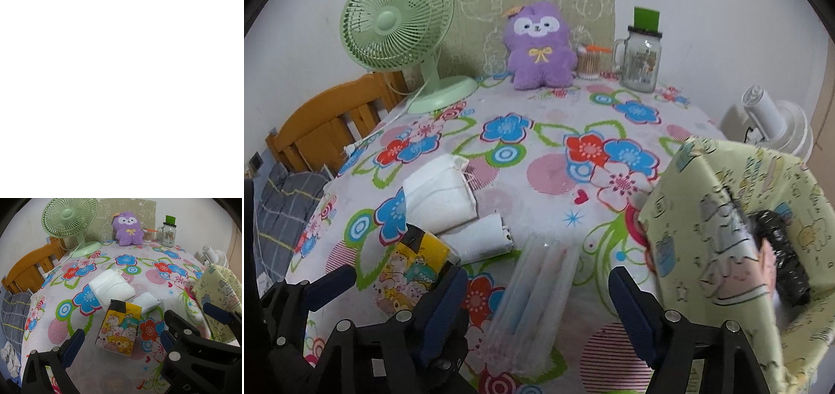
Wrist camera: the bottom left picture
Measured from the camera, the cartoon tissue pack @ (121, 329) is 4.7 inches away.
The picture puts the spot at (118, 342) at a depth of 4.5 inches.
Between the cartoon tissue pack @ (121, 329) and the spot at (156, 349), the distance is 2.6 inches.
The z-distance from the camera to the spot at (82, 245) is 13.7 inches.
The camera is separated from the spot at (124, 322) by 4.9 inches.
